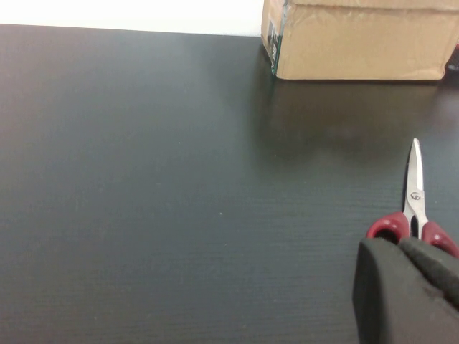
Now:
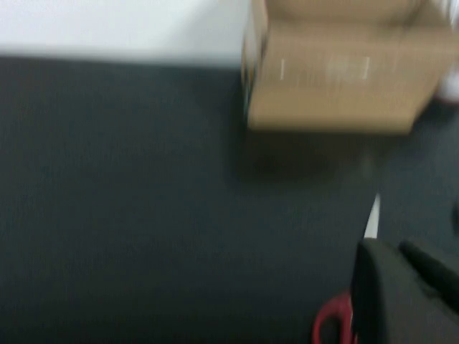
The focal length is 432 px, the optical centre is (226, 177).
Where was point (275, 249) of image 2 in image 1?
[306, 169]
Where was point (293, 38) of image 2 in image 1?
out of view
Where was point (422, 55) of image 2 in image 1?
out of view
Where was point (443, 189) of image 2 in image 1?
out of view
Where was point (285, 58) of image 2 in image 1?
out of view
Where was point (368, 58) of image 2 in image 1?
out of view
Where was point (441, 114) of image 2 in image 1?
out of view
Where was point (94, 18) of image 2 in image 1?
out of view
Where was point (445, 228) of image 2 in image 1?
out of view
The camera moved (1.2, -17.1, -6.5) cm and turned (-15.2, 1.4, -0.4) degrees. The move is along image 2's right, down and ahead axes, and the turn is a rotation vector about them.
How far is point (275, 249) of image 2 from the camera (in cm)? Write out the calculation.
Same point in image 1: (306, 169)
Lens distortion: small
Corrected for the turn = (306, 169) rotated by (15.2, -1.4, 0.4) degrees = (299, 52)
Shift in y = 52 - 249 = -197 px
Pixels from centre = 52 - 177 = -125 px
Depth = (focal length * move down - pixels from centre * move ahead) / shift = (432 * (-17.1) - (-125) * (-6.5)) / (-197) = (-7387.2 - 812.5) / (-197) = -8199.7 / (-197) = 41.6 cm
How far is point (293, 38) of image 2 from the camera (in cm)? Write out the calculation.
Same point in image 1: out of view, so can't triangulate
Depth by eye: about 40.9 cm
